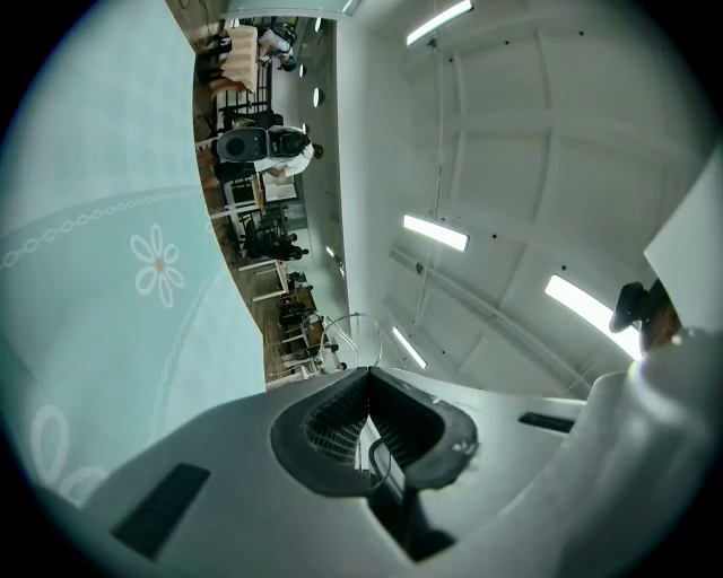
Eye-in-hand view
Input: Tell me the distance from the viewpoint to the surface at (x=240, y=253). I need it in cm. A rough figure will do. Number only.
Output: 269
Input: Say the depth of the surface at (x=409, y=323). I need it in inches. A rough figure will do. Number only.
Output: 184
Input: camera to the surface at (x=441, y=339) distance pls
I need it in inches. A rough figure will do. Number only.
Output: 150
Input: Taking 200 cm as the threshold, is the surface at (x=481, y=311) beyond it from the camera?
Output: yep
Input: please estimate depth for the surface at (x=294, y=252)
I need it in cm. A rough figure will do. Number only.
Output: 300
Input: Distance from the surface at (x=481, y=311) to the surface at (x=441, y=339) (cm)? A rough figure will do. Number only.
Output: 148
